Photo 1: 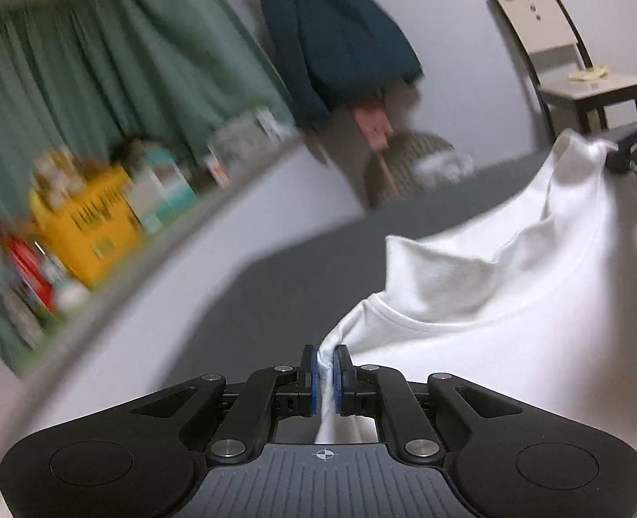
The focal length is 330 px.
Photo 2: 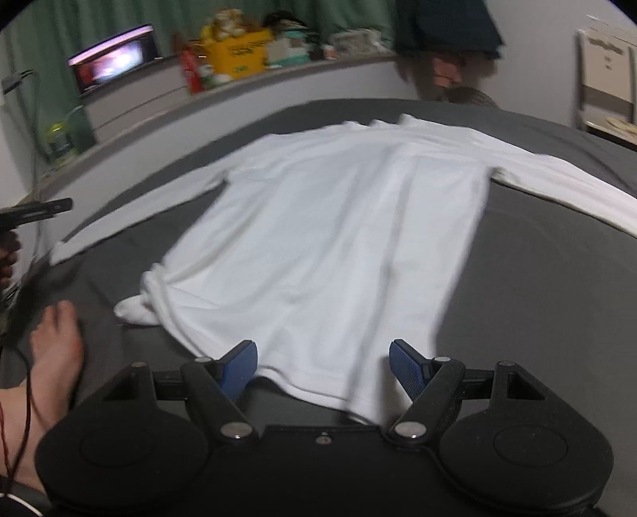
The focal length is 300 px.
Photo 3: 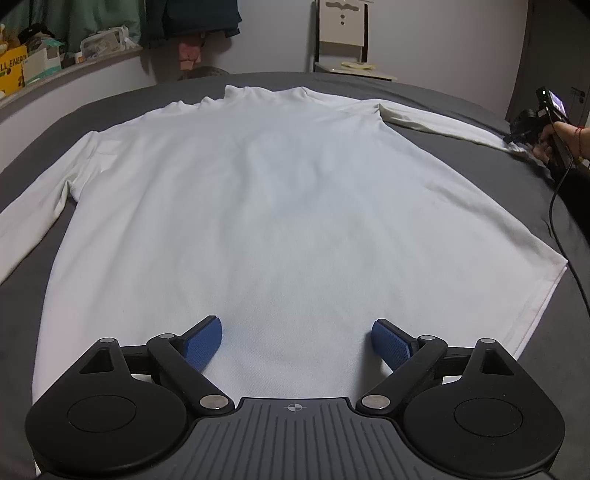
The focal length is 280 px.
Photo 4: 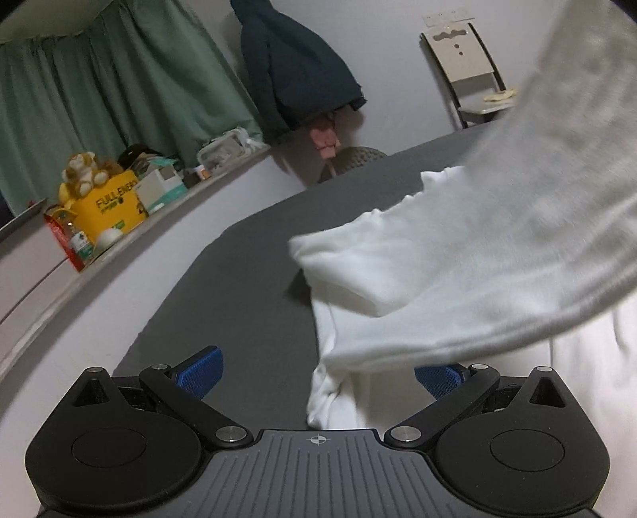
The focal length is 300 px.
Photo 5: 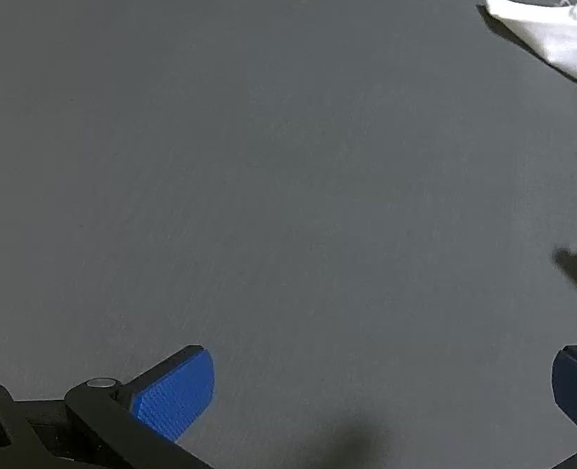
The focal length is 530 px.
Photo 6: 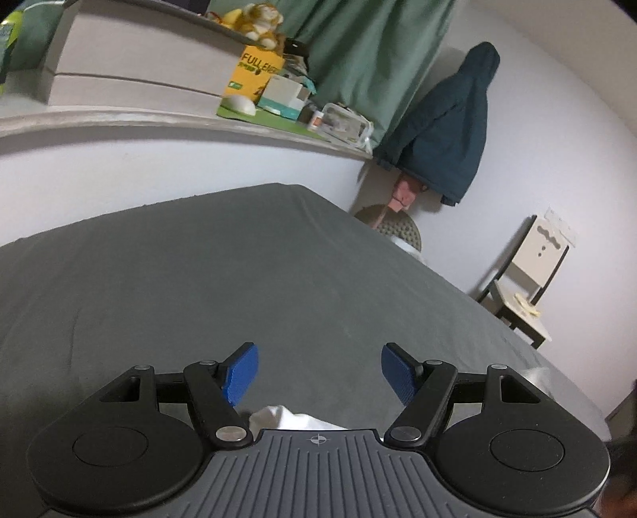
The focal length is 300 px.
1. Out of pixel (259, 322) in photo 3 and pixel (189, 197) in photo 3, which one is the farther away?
Pixel (189, 197) in photo 3.
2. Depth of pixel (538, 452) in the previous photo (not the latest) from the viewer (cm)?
18.4 centimeters.
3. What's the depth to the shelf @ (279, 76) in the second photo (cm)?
84.4 centimeters.
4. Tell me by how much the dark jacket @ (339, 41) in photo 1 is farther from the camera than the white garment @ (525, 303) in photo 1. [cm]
81.6 centimeters.
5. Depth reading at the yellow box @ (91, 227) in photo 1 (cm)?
76.7 centimeters.
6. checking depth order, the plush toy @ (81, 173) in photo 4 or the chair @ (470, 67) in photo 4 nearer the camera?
The plush toy.
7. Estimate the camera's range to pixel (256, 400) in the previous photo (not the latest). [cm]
19.4 centimeters.
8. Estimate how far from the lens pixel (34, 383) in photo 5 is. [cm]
19.2 centimeters.
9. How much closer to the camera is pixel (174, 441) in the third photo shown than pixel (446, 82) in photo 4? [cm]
132.4 centimeters.
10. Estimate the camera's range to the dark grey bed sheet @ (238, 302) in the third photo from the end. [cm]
37.4 centimeters.
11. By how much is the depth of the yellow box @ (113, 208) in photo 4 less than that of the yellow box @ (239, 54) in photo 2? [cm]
17.1 centimeters.
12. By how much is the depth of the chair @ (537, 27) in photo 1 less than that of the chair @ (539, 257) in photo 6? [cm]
59.5 centimeters.
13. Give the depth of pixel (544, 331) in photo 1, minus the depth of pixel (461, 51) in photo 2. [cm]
-94.0 centimeters.
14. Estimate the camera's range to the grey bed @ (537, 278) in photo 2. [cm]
20.1 centimeters.
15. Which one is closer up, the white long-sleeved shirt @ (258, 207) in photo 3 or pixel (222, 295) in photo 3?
Pixel (222, 295) in photo 3.
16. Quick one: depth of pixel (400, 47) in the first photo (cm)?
105.4 centimeters.
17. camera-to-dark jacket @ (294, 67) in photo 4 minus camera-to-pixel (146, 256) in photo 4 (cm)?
61.6 centimeters.
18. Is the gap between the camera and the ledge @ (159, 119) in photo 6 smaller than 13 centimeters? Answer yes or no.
No.
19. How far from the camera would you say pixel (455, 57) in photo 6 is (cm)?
128.4 centimeters.
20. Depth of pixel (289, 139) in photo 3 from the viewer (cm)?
30.4 centimeters.
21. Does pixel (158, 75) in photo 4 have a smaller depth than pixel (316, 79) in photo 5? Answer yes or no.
No.
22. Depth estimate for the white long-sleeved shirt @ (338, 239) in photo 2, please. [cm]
27.4 centimeters.
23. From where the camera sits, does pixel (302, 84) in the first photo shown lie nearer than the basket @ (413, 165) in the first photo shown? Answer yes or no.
Yes.
